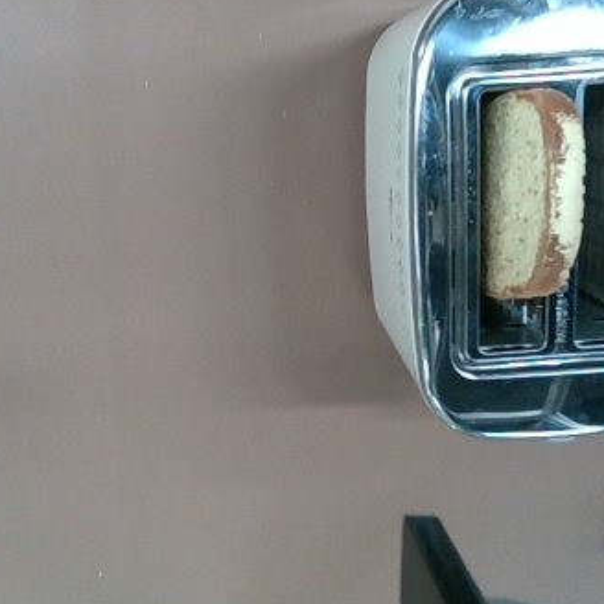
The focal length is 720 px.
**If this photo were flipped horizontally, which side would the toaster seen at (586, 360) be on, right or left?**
left

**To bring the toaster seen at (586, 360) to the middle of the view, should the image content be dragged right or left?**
left

